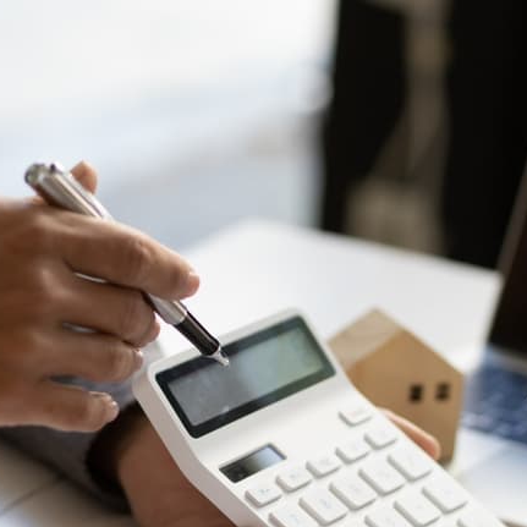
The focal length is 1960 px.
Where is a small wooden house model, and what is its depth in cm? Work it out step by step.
Location: (402, 374)
Opposite edges: (346, 327), (457, 424)
Apparent span = sqrt((457 - 346)^2 + (424 - 327)^2) = 147 px
Real span ≈ 6.8 cm
Depth = focal length * real span / apparent span = 1960 * 6.8 / 147 = 90.7 cm
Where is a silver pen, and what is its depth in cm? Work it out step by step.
Location: (89, 206)
Opposite edges: (38, 162), (224, 364)
Apparent span = sqrt((224 - 38)^2 + (364 - 162)^2) = 275 px
Real span ≈ 10.8 cm
Depth = focal length * real span / apparent span = 1960 * 10.8 / 275 = 77.0 cm
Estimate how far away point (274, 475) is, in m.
0.802
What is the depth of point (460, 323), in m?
1.094
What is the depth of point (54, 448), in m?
0.898
